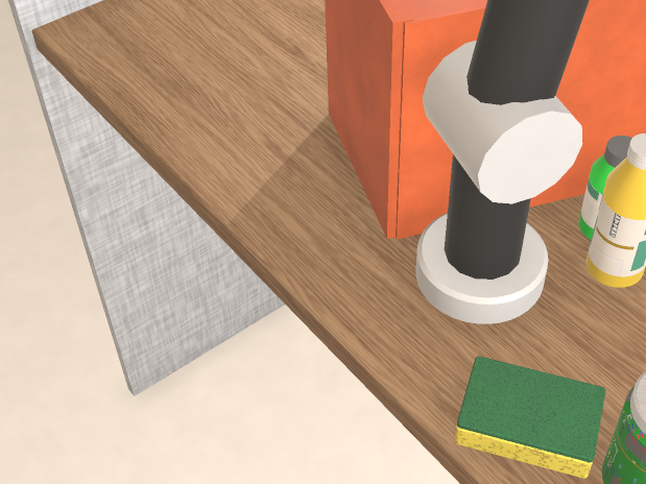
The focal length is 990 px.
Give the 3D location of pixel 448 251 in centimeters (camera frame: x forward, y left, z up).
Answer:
(85.1, -10.8, -0.9)

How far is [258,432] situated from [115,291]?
1.150ft

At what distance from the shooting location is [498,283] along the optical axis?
2.752 feet

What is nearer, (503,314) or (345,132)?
(503,314)

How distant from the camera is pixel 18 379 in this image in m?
1.75

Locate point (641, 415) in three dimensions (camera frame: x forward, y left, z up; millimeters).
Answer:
(658, -213, -117)

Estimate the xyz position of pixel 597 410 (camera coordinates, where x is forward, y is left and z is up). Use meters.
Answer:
(0.756, -0.211, -0.130)

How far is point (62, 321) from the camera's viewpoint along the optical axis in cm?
183.9

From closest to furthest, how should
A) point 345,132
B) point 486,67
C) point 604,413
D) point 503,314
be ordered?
point 486,67, point 604,413, point 503,314, point 345,132

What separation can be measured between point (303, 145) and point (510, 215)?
0.970 feet

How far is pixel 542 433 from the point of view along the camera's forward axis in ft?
2.44

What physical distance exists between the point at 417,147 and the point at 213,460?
94.0cm

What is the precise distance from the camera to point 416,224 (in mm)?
917

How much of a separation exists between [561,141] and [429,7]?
14.7cm

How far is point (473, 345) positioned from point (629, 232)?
0.16m

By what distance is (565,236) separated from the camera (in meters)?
0.92

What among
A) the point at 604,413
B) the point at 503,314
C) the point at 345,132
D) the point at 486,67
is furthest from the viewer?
the point at 345,132

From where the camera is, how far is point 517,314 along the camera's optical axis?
84.9 cm

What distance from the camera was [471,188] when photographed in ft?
2.53

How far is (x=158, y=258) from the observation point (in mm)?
1547

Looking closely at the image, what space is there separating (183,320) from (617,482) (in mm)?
1068

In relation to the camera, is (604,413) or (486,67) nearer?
(486,67)
